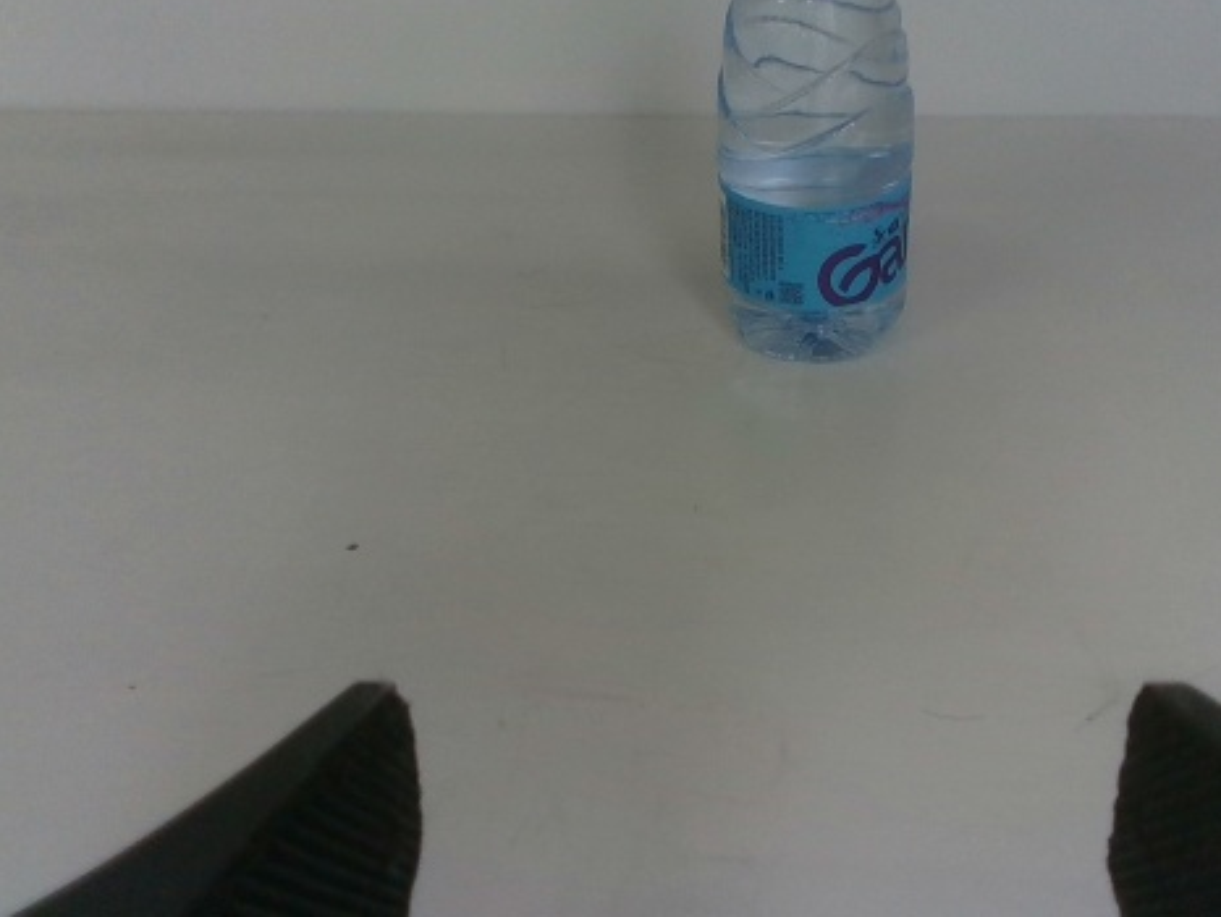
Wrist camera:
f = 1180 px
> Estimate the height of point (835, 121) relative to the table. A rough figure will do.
86 millimeters
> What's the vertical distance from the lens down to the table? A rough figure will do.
232 millimeters
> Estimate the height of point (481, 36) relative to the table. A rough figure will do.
40 millimeters
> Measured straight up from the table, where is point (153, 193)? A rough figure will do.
0 millimeters
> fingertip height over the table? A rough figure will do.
135 millimeters
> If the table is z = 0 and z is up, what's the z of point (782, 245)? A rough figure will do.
45 millimeters
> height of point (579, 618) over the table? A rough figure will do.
0 millimeters
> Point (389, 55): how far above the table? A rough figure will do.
29 millimeters
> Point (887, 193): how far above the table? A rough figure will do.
57 millimeters
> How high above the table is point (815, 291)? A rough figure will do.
28 millimeters
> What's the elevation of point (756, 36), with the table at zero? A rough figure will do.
111 millimeters
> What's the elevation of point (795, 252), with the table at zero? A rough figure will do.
43 millimeters
